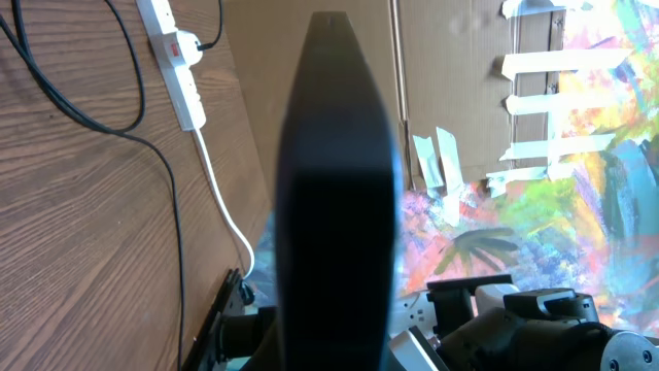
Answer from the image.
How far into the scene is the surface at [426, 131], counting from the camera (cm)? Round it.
About 97 centimetres from the camera.

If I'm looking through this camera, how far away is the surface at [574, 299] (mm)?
Its depth is about 273 millimetres.

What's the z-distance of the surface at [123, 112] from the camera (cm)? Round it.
I'd say 42 centimetres.

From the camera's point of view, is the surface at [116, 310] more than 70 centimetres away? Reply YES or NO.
NO.

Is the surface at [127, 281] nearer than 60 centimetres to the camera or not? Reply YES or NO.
YES.

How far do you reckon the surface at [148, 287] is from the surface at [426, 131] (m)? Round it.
Roughly 0.80 metres.

